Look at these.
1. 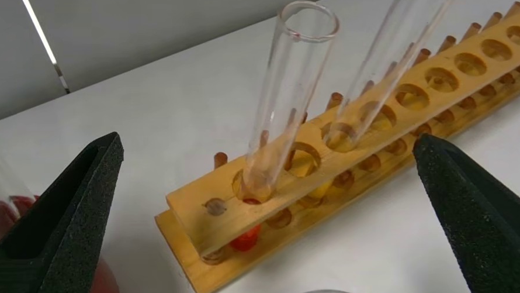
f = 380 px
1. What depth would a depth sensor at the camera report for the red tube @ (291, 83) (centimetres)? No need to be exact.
13cm from the camera.
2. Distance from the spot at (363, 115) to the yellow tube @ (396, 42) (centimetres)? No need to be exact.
Estimated: 5cm.
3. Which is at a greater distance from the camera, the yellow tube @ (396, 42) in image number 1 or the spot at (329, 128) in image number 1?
I'd go with the spot at (329, 128) in image number 1.
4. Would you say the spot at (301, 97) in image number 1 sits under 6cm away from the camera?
No
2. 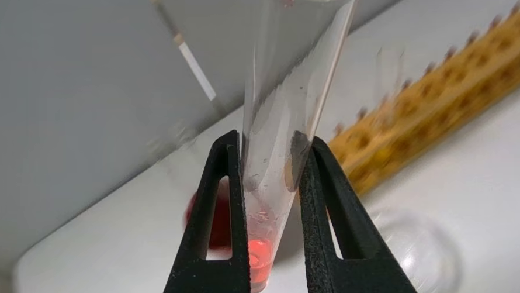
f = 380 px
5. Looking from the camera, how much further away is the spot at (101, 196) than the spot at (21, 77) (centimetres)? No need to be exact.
17cm.
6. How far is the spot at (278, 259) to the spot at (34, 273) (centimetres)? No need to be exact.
Around 36cm, point to point.
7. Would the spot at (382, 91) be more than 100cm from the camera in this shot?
No
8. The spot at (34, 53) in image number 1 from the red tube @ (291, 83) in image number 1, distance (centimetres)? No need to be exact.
Looks like 27cm.
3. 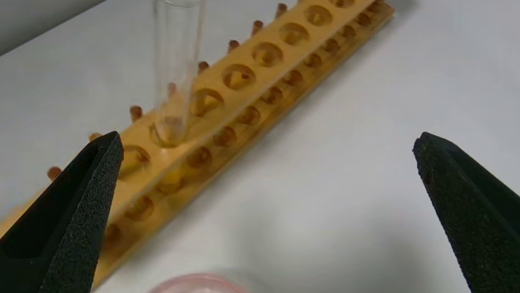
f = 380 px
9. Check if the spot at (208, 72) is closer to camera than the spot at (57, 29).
Yes
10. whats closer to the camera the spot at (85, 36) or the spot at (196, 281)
The spot at (196, 281), I think.
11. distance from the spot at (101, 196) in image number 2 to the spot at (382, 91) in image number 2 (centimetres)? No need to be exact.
Straight line: 43cm.
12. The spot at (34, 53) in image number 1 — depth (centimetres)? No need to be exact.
It's 30cm away.
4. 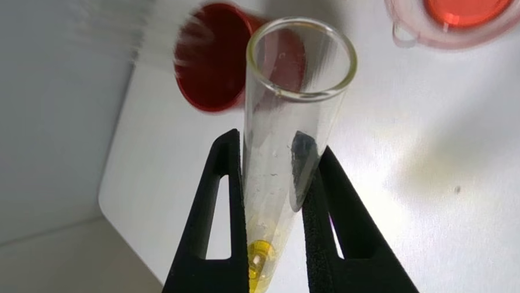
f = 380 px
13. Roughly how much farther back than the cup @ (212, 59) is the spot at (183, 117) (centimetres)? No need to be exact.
About 12cm.
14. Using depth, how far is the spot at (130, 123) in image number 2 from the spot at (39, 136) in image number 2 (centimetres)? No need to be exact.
Around 11cm.
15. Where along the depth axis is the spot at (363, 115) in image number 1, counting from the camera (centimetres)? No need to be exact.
It's about 19cm away.
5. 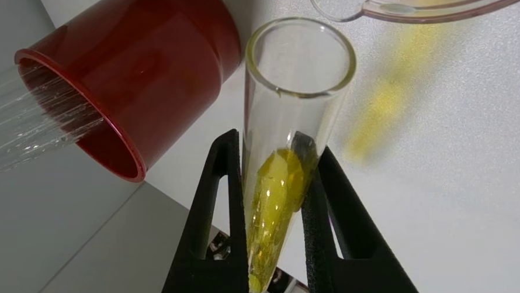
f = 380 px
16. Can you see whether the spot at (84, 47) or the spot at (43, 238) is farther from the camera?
The spot at (43, 238) is deeper.
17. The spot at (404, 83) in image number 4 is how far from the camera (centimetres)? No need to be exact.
Estimated at 29cm.
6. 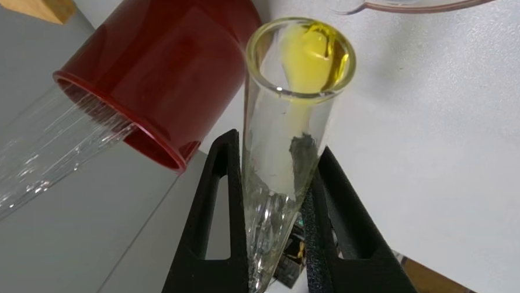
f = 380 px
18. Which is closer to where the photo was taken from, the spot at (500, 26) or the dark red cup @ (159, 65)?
The spot at (500, 26) is closest.
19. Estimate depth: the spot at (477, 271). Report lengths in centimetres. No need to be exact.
Looks like 35cm.
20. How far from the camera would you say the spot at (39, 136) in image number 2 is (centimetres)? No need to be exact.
The spot at (39, 136) in image number 2 sits about 43cm away.
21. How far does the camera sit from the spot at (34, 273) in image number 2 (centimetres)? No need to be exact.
The spot at (34, 273) in image number 2 sits about 52cm away.
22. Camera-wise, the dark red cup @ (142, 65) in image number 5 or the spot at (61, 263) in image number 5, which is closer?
The dark red cup @ (142, 65) in image number 5, it seems.
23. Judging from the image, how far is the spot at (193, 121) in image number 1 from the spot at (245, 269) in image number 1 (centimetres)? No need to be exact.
Straight line: 14cm.
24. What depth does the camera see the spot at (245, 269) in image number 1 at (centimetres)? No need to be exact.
25cm, roughly.
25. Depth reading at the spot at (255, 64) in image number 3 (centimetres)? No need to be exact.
25cm or so.
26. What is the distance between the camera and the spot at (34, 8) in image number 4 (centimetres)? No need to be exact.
It's 35cm away.
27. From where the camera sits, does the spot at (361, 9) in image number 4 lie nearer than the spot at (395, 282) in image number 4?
No
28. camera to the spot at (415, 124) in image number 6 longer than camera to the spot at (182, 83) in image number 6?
Yes
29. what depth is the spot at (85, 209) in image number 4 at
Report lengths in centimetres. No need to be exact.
55cm.
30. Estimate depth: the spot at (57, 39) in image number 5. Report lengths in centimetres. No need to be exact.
16cm or so.
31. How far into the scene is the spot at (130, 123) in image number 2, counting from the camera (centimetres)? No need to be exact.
Somewhere near 49cm.
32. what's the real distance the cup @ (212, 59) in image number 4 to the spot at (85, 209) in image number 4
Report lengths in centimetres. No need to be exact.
Close to 36cm.
